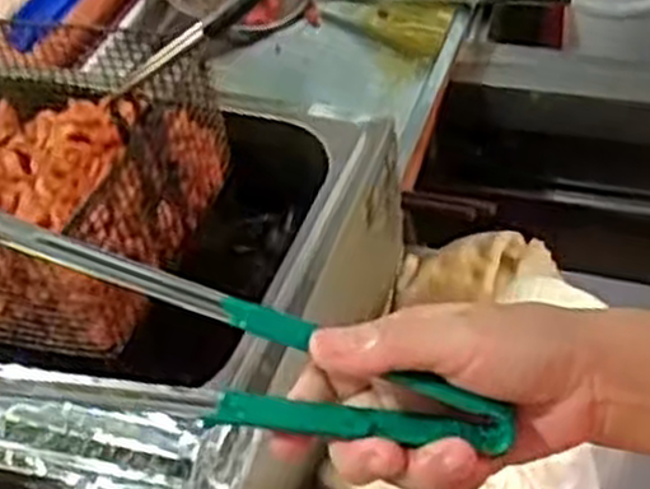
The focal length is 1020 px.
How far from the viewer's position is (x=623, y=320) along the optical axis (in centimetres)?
41.2

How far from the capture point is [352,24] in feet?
3.595

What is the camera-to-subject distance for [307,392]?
43.7cm

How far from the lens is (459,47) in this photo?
3.512 ft

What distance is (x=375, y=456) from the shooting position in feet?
1.309

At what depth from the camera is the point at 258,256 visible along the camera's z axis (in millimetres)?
701

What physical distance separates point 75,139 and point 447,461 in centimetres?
37.0

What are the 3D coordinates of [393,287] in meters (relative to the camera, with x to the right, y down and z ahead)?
(0.053, 0.032, 0.763)

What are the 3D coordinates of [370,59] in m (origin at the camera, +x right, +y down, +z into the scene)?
(0.051, -0.203, 1.110)

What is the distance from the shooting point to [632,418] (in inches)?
16.20

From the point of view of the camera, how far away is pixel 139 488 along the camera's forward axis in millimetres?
501

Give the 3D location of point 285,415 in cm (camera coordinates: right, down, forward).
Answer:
(-1.5, 6.9, 42.0)

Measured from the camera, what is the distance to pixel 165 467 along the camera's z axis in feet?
1.679
